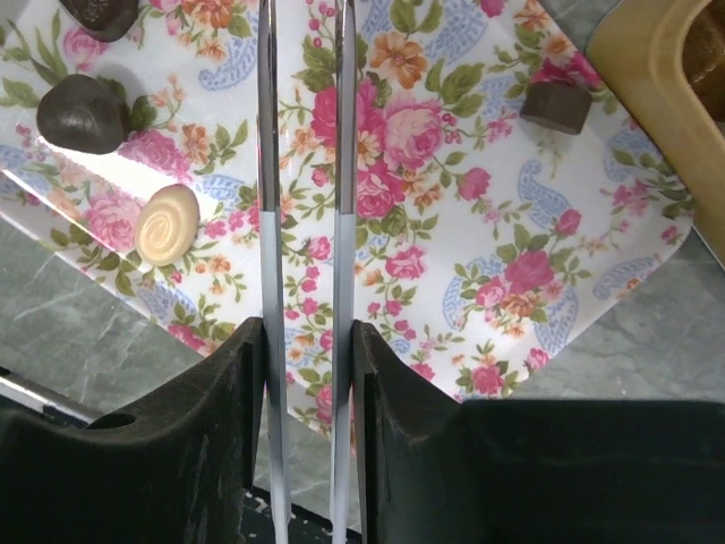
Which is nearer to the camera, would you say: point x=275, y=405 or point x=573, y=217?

point x=275, y=405

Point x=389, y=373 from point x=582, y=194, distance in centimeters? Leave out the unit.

18.6

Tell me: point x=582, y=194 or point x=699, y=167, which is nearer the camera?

point x=699, y=167

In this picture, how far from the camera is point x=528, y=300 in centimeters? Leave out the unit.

26.4

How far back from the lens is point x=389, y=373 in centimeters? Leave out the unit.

10.0

